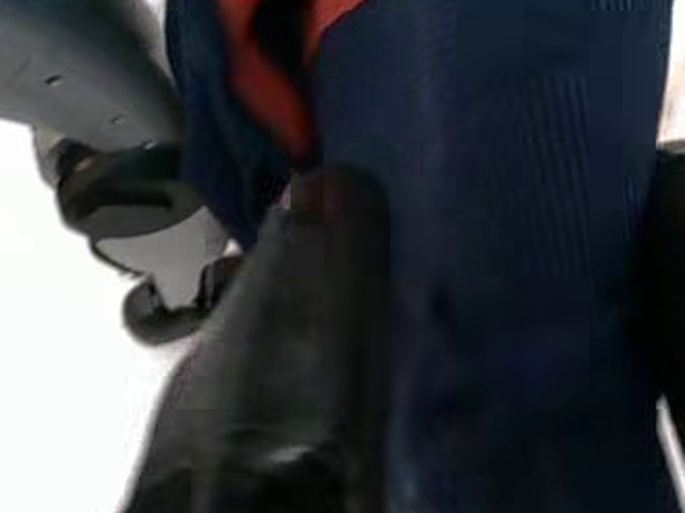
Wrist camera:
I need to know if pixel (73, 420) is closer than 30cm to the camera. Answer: No
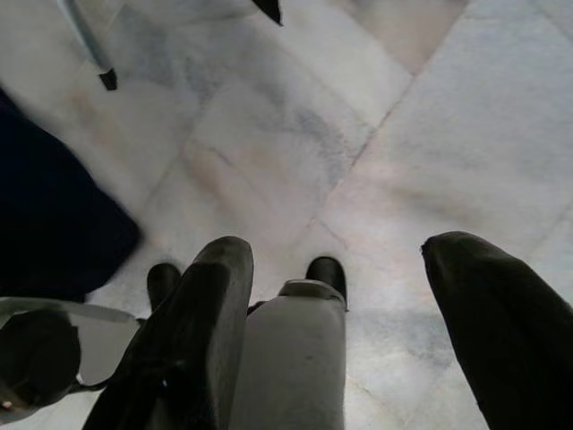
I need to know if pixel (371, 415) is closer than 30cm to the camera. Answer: No
